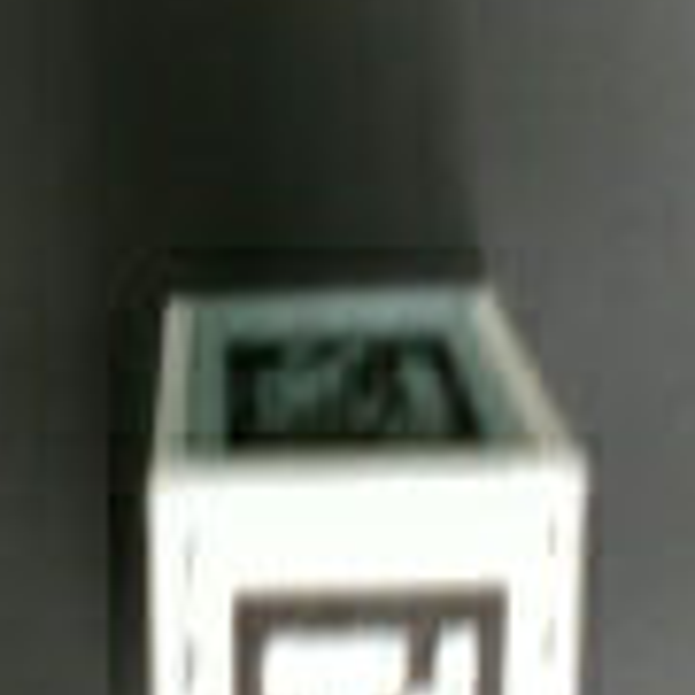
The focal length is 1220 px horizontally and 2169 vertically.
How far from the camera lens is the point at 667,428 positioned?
120mm

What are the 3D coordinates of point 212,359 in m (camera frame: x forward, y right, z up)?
(0.104, -0.012, -0.001)

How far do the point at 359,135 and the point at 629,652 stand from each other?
4.0cm

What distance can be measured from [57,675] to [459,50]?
0.166 feet

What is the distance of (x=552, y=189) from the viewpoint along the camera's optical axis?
0.378 ft

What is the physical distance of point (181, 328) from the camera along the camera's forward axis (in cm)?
10.9

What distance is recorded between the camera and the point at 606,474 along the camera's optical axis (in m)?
0.12

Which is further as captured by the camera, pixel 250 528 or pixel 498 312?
pixel 498 312

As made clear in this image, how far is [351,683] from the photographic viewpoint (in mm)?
88

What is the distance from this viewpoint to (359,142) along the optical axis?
11.2 centimetres

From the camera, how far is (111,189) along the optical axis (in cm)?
11.0

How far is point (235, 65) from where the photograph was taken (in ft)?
0.36

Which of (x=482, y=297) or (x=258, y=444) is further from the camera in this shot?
(x=482, y=297)

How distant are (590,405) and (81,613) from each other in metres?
0.05

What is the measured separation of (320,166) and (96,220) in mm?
21

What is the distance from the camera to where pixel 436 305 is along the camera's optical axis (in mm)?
113

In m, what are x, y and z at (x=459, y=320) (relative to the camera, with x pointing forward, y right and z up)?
(0.110, 0.010, 0.001)

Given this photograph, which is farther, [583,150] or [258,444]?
[583,150]

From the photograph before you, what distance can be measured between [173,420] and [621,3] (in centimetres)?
4.7

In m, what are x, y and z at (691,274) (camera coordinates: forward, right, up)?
(0.118, 0.032, 0.004)

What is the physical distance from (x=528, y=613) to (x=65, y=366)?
4.7 cm
